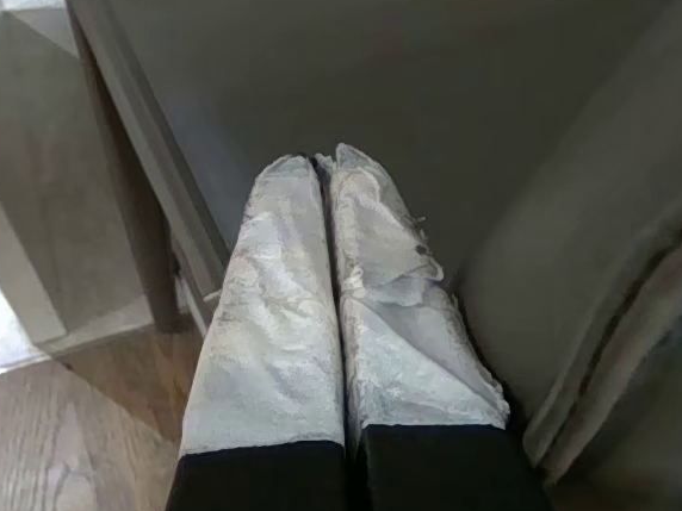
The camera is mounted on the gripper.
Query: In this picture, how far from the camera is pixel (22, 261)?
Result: Approximately 74.1 cm.
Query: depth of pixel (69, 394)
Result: Approximately 84.9 cm.
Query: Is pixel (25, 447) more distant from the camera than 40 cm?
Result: Yes.
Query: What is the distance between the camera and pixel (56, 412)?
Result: Approximately 83.6 cm.
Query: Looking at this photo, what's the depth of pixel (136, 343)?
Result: Approximately 88.8 cm.
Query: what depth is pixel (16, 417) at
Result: Approximately 82.8 cm.
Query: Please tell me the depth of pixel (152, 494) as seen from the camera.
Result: Approximately 80.4 cm.
